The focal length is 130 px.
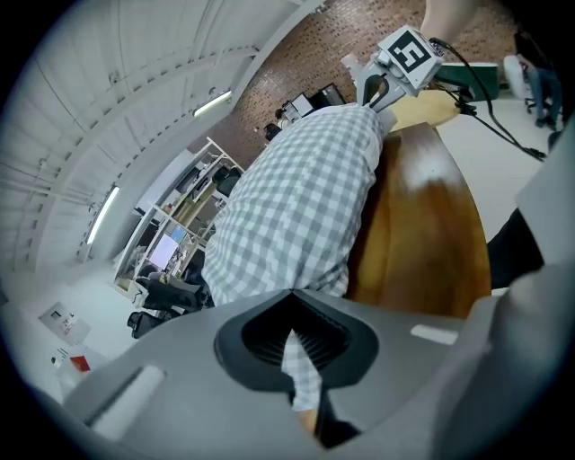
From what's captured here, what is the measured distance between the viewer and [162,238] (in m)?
1.781

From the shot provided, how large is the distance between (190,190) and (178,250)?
3.750 ft

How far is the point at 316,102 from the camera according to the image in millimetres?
2156

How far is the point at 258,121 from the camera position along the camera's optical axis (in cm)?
317.1

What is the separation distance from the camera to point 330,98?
194.5 cm

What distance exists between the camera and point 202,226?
101.27 inches

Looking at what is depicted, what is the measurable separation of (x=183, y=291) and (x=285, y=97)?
155.47 inches

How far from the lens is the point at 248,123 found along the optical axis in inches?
130.14

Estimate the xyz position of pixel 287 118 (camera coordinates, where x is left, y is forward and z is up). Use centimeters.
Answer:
(-6.2, 252.5, 225.5)

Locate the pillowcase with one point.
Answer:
(287, 207)

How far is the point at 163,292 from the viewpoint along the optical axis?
1.038 metres

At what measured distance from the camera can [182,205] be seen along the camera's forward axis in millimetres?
2213

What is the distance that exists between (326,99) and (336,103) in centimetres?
20.5

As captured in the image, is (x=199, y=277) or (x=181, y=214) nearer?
(x=199, y=277)

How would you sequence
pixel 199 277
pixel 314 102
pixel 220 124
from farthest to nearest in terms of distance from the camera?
pixel 220 124 > pixel 314 102 > pixel 199 277

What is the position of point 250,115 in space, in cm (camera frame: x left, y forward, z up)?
(93.9, 309.2, 291.4)

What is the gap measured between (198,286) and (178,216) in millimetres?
1533
